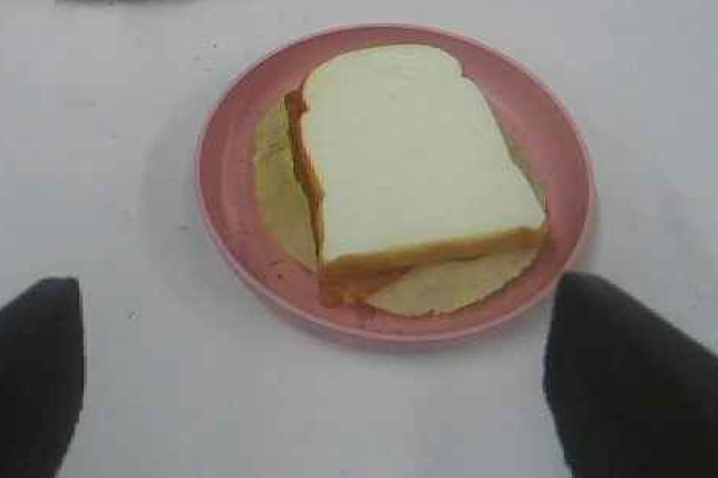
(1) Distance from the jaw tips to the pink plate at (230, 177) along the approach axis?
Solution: 29.4 centimetres.
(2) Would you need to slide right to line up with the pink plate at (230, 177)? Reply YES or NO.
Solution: NO.
